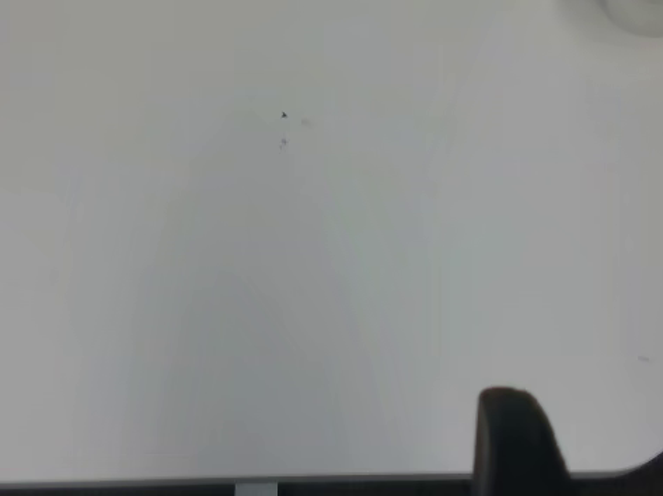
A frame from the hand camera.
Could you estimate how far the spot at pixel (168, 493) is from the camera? Depth: 1296 millimeters.
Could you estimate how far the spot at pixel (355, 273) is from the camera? Depth: 525 millimeters.
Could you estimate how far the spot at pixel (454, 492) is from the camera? Depth: 1274 millimeters.
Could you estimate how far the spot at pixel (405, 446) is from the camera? Depth: 479 millimeters.
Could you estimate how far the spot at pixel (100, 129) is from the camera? Depth: 577 millimeters.
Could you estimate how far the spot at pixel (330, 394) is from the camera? Depth: 493 millimeters.
